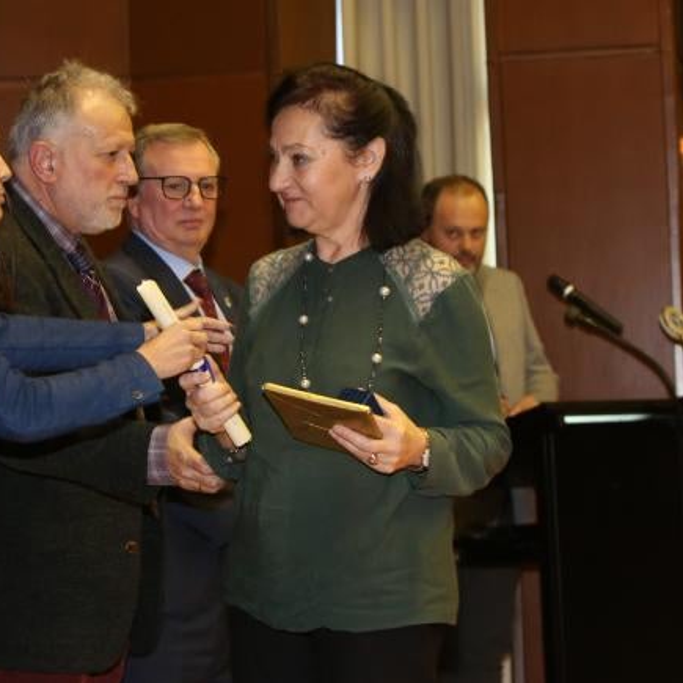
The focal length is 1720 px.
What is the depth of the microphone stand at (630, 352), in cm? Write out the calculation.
Opposite edges: (564, 309), (675, 387)
Real span ≈ 38.4 cm
Span in the image = √((675 − 564)² + (387 − 309)²) = 136 px
Distance = focal length × real span ÷ span in the image = 1720 × 38.4 ÷ 136 = 485.6 cm
